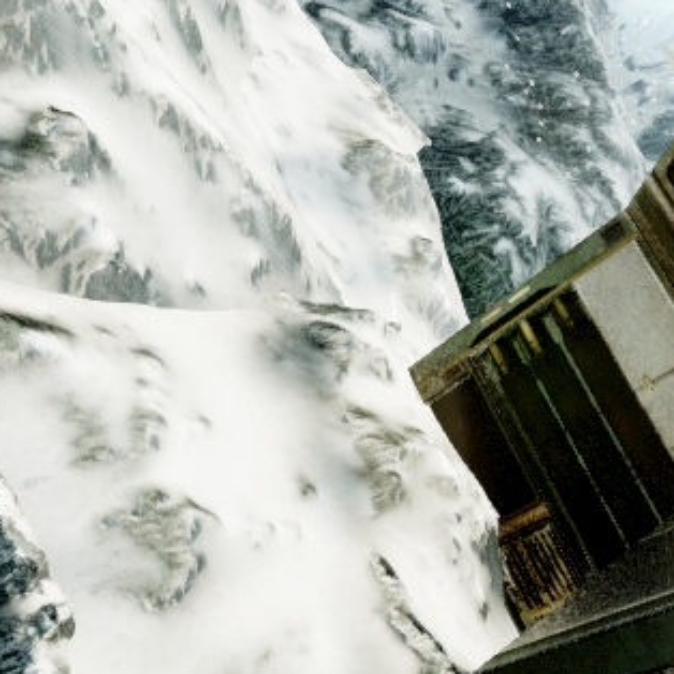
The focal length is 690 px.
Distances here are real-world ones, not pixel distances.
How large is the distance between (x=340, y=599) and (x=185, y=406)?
5.37 feet

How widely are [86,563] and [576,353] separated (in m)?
4.05

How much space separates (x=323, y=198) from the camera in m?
8.38

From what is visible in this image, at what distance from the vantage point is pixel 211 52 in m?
8.08

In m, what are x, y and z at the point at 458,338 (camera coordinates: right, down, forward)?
(1.15, 0.04, 6.35)

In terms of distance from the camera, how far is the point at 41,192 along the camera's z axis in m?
4.65

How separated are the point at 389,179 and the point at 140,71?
3850 millimetres

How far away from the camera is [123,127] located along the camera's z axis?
18.3ft

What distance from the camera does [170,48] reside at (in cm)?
688

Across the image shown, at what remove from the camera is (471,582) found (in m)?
5.43

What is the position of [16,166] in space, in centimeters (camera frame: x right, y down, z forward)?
(-196, -102, 462)

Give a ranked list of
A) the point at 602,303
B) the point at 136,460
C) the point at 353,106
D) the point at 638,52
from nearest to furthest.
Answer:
the point at 136,460, the point at 602,303, the point at 353,106, the point at 638,52

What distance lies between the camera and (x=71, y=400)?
13.0 feet

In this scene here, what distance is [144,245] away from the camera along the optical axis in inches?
206

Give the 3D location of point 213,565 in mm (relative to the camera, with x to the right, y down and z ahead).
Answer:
(-699, 1335, 3928)

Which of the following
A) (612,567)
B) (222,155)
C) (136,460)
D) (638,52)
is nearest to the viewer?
(612,567)

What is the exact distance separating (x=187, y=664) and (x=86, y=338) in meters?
2.03

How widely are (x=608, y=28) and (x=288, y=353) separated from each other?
76.4 feet

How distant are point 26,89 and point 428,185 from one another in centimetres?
610

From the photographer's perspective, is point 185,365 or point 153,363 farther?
point 185,365

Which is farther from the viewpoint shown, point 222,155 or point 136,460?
point 222,155

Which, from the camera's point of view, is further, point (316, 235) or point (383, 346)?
point (316, 235)

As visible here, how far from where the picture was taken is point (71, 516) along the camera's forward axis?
144 inches
